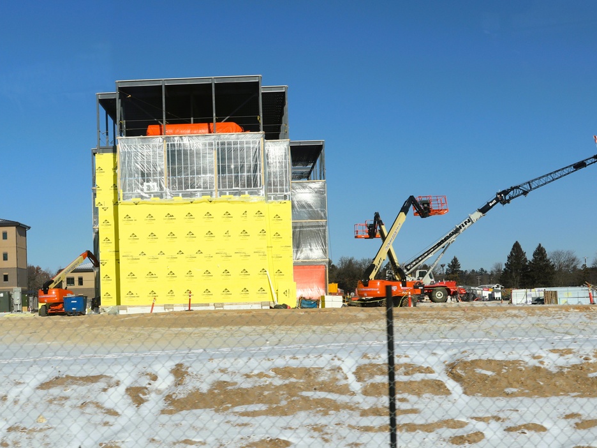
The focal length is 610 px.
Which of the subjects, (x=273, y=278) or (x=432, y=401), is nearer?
(x=432, y=401)

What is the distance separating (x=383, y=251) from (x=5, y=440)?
32263mm

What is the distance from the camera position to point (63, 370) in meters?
9.71

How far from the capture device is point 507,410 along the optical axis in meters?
8.48

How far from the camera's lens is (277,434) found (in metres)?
7.55

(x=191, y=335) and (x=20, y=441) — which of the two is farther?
(x=191, y=335)

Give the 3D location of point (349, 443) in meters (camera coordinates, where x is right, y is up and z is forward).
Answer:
(0.62, -2.66, 7.33)

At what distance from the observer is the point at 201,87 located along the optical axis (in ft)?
124

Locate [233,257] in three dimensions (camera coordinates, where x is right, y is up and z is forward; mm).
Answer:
(-3790, -1958, 35410)

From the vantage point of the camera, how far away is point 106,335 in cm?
1904

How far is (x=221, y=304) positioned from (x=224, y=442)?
2809 cm

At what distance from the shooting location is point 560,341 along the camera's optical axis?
1203 centimetres

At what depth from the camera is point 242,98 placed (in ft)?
134

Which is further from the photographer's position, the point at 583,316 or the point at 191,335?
the point at 583,316

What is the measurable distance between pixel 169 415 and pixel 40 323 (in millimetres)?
18590

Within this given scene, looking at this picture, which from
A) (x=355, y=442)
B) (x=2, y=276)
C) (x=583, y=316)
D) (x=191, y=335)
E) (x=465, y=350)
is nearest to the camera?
(x=355, y=442)

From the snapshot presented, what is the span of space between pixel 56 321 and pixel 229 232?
11972 mm

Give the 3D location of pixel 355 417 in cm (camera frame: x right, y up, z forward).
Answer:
(78, -264, 826)

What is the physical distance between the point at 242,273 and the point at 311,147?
17.4 metres

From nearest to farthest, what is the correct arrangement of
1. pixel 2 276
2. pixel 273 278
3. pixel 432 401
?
pixel 432 401
pixel 273 278
pixel 2 276

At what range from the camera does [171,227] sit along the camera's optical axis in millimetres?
35383

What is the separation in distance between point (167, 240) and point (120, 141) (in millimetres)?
6621

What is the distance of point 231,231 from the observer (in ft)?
117
